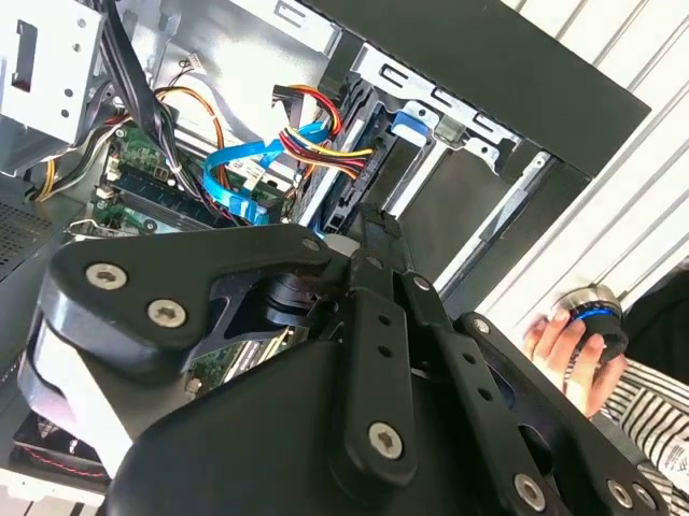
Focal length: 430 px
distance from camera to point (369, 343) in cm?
8.2
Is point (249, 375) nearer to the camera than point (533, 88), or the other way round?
point (249, 375)
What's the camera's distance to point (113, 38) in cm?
19.9
